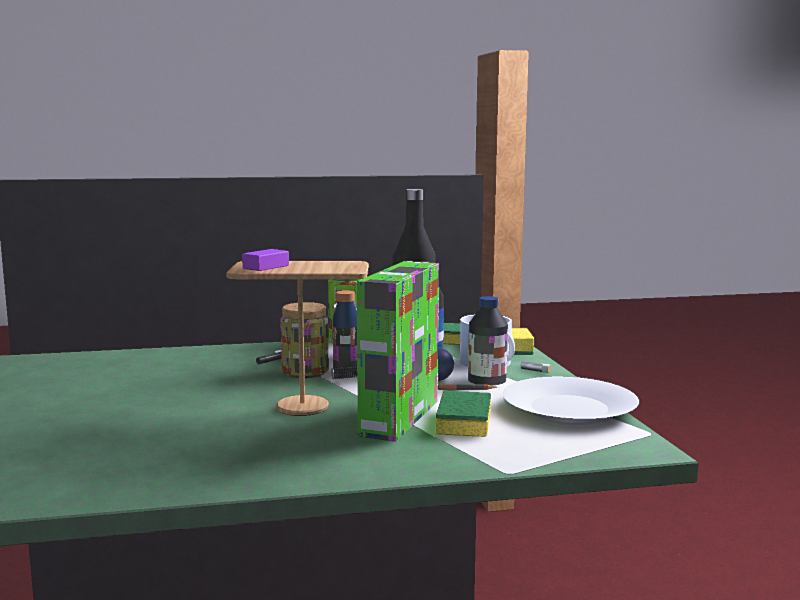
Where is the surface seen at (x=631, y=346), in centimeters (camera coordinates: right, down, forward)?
(137.5, 27.6, 511.1)

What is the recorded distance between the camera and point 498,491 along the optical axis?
3.381ft

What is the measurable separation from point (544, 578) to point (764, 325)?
12.336 feet

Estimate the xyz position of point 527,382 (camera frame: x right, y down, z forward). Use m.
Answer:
(0.199, 0.129, 1.341)

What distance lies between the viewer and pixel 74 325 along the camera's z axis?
5.939 feet

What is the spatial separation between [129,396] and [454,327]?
0.627 meters

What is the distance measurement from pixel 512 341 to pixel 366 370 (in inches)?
15.22

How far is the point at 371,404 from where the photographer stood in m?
1.143

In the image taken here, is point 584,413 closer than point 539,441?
No

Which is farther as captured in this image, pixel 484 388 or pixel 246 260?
pixel 484 388

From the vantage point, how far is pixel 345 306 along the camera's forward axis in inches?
55.70

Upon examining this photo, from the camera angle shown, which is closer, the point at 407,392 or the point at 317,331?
the point at 407,392

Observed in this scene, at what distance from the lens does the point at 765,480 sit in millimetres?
3203

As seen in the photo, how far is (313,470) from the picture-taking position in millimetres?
1050

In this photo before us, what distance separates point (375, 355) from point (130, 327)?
0.892 m

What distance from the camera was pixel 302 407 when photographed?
49.48 inches

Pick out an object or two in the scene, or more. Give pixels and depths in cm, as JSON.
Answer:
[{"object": "pencil", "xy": [466, 387], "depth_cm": 136.0}, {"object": "battery", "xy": [535, 366], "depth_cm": 146.4}]

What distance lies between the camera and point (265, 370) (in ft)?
4.826
